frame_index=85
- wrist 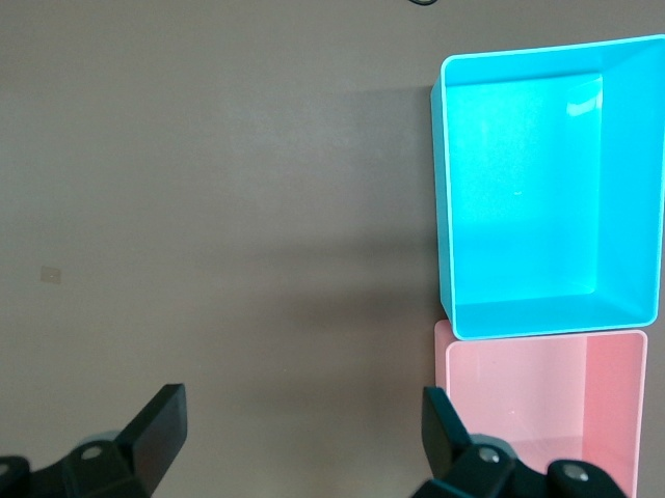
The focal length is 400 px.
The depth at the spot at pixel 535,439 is 24 inches.
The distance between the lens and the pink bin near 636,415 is 20 inches.
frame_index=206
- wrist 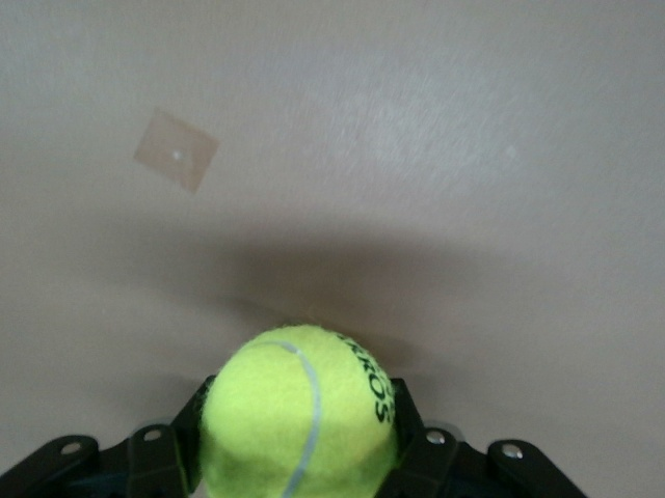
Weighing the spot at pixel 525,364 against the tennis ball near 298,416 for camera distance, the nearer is the tennis ball near 298,416.
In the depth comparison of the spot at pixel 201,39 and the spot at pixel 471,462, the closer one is the spot at pixel 471,462.
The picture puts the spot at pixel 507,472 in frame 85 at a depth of 4 inches.
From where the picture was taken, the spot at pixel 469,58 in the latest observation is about 6 inches away.
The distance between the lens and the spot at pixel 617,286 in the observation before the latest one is 21 inches.
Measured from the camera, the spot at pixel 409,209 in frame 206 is 6 inches away.
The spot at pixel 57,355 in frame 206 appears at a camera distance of 7 inches.
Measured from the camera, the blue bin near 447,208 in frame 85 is 18 inches away.
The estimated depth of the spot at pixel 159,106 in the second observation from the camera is 6 inches.
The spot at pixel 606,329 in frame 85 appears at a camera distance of 19 inches.
